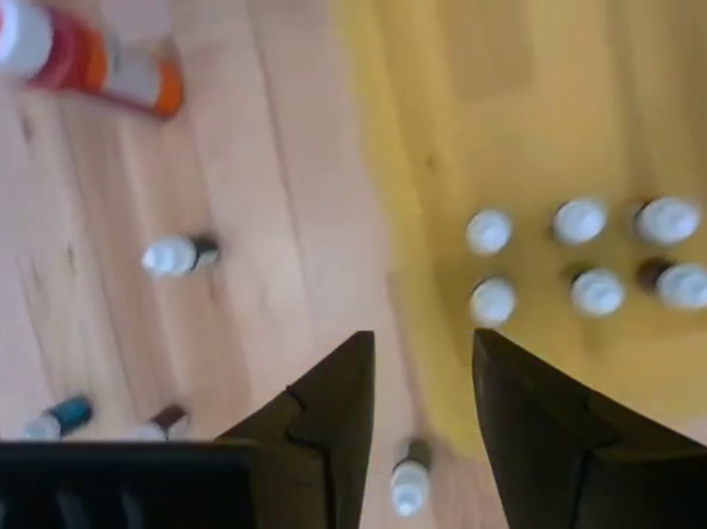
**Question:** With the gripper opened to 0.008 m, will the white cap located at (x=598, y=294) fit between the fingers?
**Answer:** No

